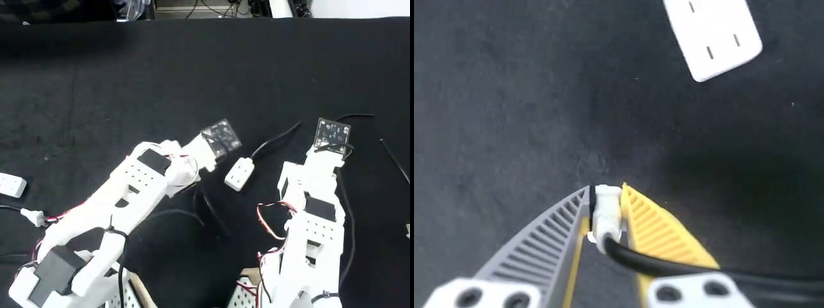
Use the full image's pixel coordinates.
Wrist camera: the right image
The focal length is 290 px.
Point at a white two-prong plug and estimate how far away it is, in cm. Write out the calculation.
Pixel: (605, 215)
Endpoints: (592, 217), (621, 221)
Apparent span = √((621 - 592)² + (221 - 217)²) = 29 px
Physical span ≈ 1.2 cm
Distance from the camera = focal length · physical span / apparent span = 290 · 1.2 / 29 = 12.0 cm
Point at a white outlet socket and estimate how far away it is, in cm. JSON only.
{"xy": [713, 35], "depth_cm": 13.0}
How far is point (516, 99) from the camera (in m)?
0.173
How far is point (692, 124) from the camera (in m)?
0.155
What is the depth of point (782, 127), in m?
0.146
